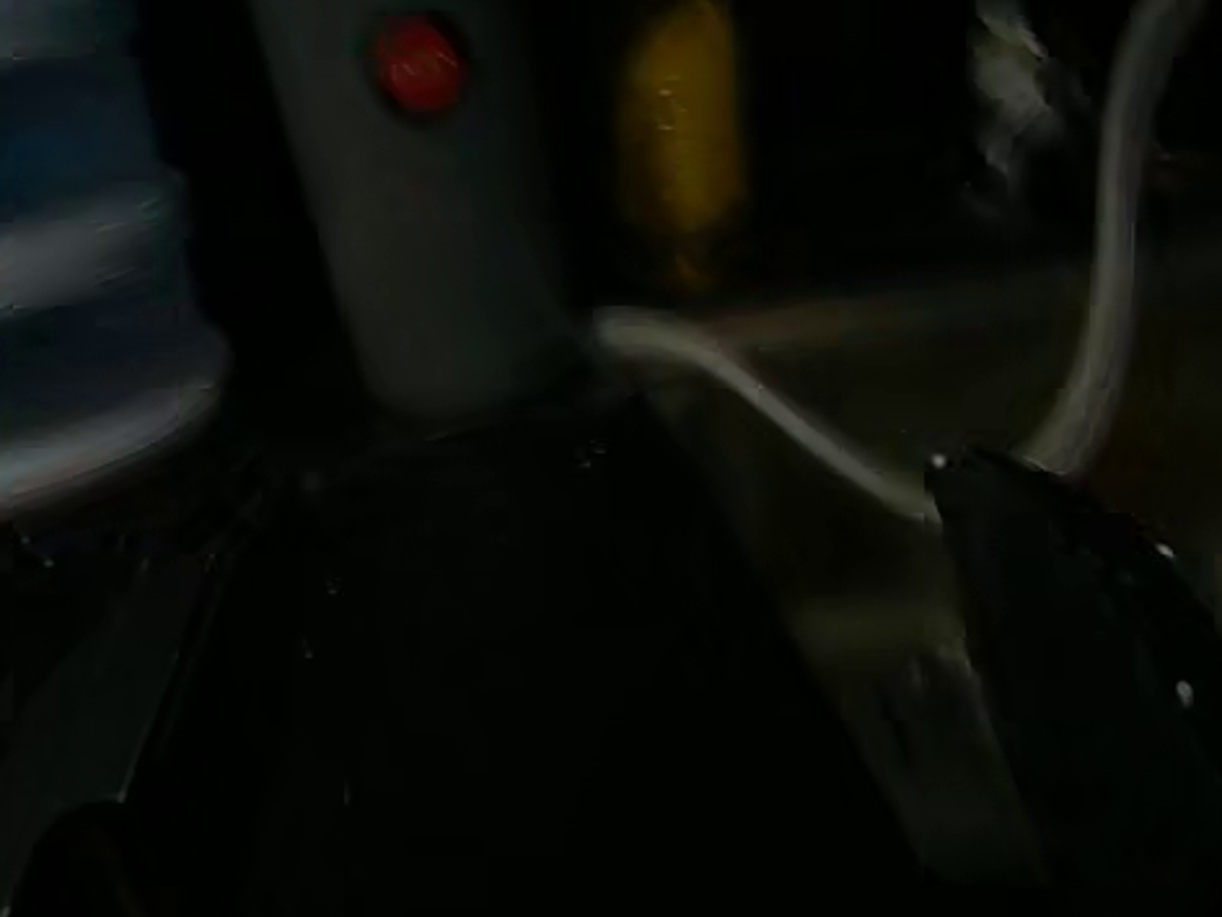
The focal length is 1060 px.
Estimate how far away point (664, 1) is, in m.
0.584
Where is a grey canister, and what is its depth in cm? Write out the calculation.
Pixel: (420, 141)
Edges: (296, 163), (532, 93)
Size in pixels = √((532 − 296)² + (163 − 93)²) = 246 px
Physical size ≈ 10.9 cm
Distance = focal length × physical size / size in pixels = 1060 × 10.9 / 246 = 47.0 cm
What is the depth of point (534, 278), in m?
0.486
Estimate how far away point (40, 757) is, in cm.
6.8
